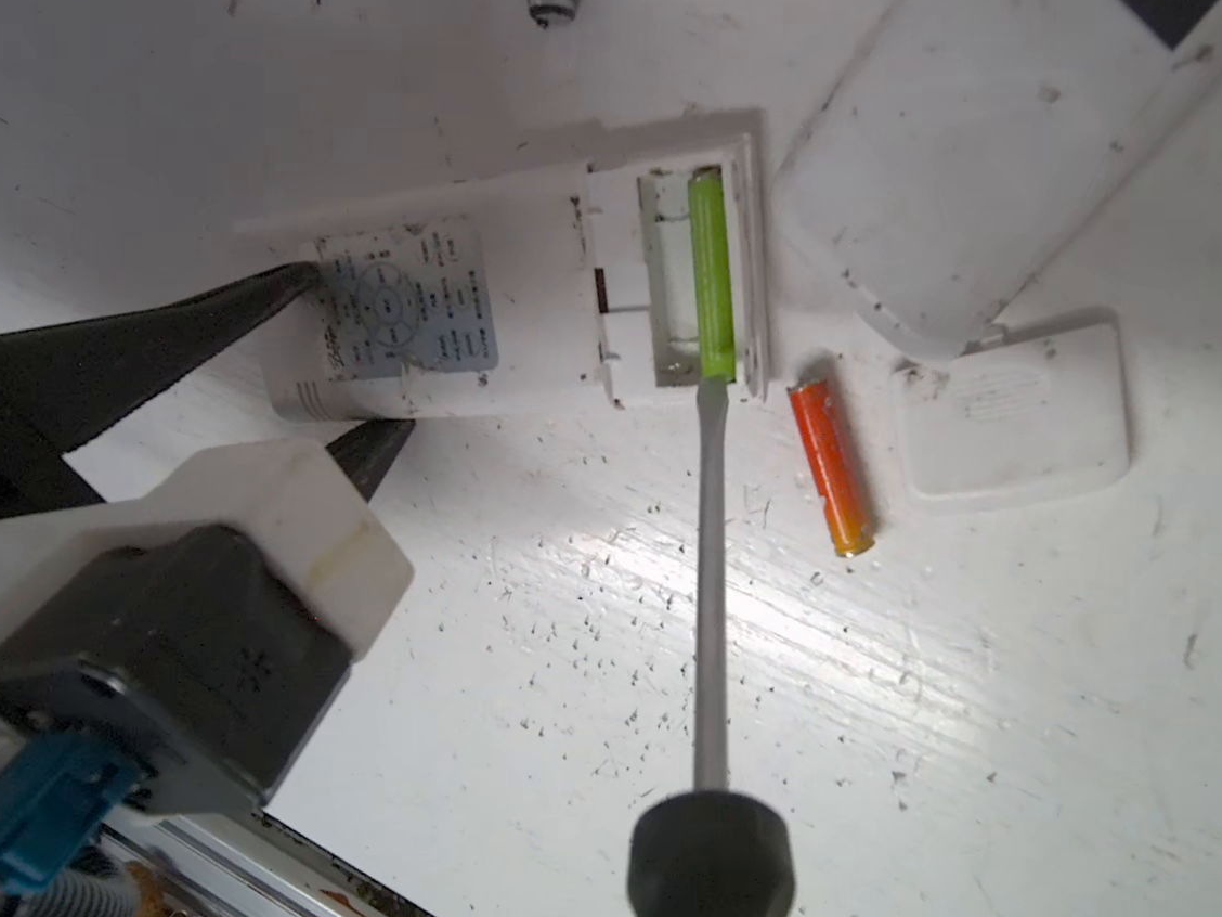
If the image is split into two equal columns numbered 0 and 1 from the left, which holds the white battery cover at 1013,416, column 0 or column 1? Column 1.
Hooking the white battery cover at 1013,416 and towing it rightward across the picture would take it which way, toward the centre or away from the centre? Away from the centre.
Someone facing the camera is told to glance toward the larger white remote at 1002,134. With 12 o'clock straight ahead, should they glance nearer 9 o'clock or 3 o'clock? 9 o'clock.
